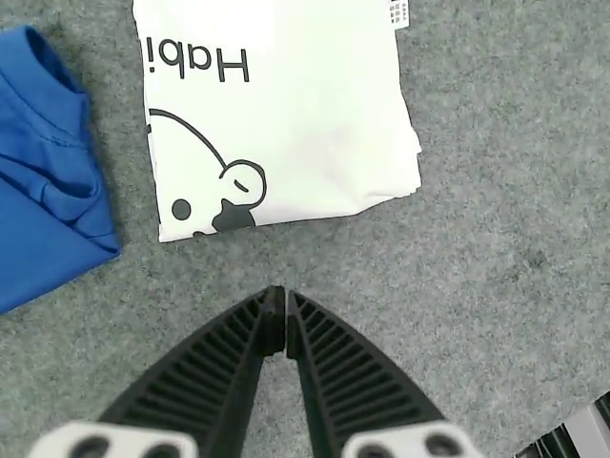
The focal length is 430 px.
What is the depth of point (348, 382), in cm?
9.4
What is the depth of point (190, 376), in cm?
9.5
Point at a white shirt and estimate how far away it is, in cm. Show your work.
Location: (276, 114)
Opposite edges: (146, 121), (401, 91)
Apparent span = √((401 − 146)² + (121 − 91)²) = 257 px
Real span ≈ 13.9 cm
Depth = focal length × real span ÷ apparent span = 430 × 13.9 ÷ 257 = 23.3 cm
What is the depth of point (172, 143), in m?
0.23
